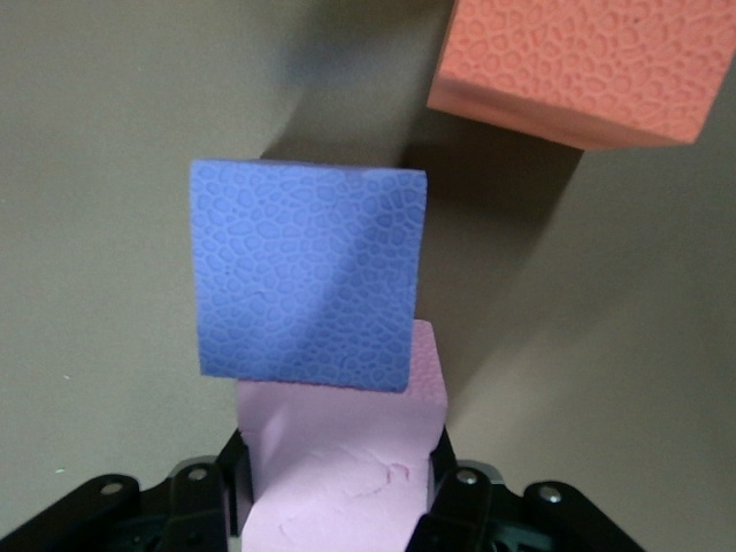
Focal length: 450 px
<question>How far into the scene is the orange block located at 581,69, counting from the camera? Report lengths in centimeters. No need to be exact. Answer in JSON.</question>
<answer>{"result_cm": 10}</answer>
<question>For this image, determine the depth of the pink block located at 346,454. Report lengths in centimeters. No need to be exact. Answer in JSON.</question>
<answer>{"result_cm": 13}</answer>
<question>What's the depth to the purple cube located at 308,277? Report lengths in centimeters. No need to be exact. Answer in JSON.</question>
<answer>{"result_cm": 11}</answer>
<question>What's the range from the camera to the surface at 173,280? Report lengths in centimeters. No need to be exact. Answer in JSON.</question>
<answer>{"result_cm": 18}</answer>
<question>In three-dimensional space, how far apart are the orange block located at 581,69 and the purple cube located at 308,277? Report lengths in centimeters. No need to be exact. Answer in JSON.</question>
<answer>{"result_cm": 8}</answer>
